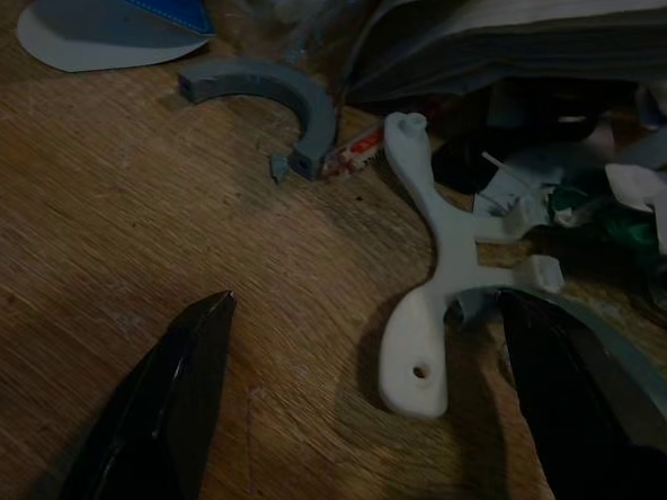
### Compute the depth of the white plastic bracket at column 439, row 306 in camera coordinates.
11.9 cm.

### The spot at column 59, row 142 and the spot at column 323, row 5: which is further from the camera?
The spot at column 323, row 5.

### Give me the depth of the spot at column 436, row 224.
13.5 cm.

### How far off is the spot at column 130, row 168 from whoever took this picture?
14.5 cm.

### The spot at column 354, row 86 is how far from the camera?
16.5 cm.

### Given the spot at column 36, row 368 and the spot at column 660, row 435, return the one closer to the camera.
The spot at column 660, row 435.

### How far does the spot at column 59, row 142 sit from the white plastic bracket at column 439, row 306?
13.0 cm.

